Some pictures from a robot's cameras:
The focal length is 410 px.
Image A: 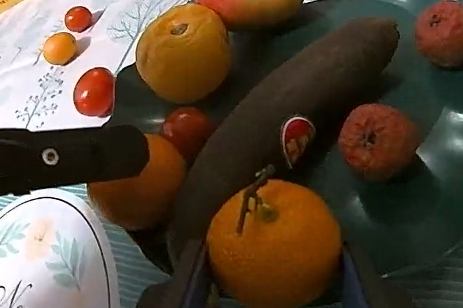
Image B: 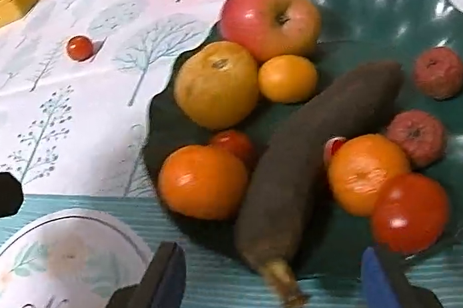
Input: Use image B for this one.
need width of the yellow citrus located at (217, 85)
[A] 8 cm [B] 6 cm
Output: [B]
